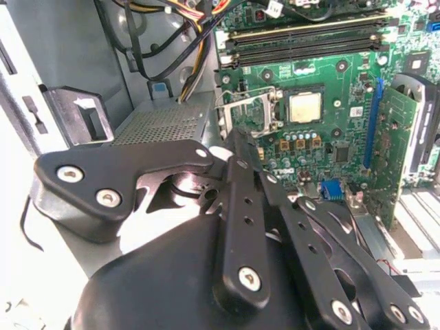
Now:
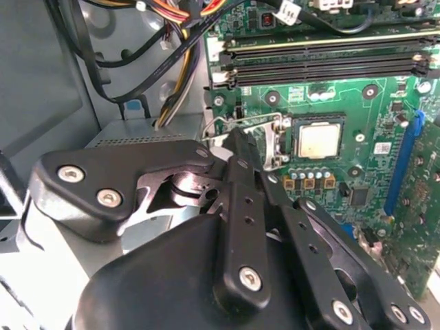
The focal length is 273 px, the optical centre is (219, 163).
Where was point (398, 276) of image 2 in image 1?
[376, 216]
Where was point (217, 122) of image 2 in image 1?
[225, 95]
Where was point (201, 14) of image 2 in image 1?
[212, 12]
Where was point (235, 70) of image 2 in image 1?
[237, 54]
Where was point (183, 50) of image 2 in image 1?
[198, 41]
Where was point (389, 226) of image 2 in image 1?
[368, 178]
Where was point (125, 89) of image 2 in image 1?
[153, 75]
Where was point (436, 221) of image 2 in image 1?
[395, 161]
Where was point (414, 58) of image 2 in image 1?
[371, 37]
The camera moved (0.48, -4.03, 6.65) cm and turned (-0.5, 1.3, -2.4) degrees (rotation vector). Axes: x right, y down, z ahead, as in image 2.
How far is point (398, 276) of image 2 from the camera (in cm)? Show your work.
In image 1: (376, 216)
Lens distortion: small
Without the rotation = (376, 216) rotated by (0.5, -1.3, 2.4) degrees = (365, 219)
Disparity in y = 219 - 276 = -57 px
Pixels from centre = 219 - 163 = 56 px
Depth = (focal length * move down - pixels from centre * move ahead) / disparity = (273 * (-4.03) - 56 * 6.65) / (-57) = (-1100.19 - 372.4) / (-57) = -1472.59 / (-57) = 25.8 cm
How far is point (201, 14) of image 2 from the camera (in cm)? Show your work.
In image 1: (212, 12)
Lens distortion: small
Without the rotation = (212, 12) rotated by (0.5, -1.3, 2.4) degrees = (212, 8)
Disparity in x = 212 - 201 = 11 px
Pixels from centre = 212 - 219 = -7 px
Depth = (focal length * move right - pixels from centre * move ahead) / disparity = (273 * 0.48 - (-7) * 6.65) / 11 = (131.04 - (-46.55)) / 11 = 177.59 / 11 = 16.1 cm
